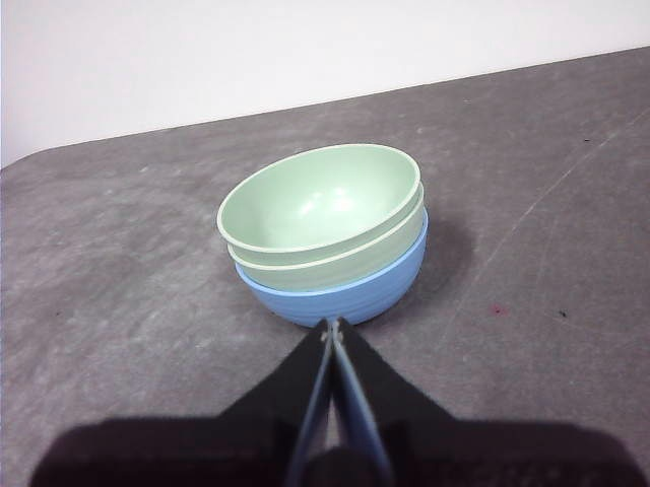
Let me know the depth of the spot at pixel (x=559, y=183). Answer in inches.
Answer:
15.7 inches
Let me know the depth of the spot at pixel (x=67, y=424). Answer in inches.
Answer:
11.7 inches
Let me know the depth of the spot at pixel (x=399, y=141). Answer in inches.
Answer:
22.2 inches
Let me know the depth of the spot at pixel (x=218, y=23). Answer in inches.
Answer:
29.3 inches
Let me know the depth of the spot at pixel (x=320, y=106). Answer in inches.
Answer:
30.5 inches
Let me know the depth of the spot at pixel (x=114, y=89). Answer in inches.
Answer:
33.7 inches
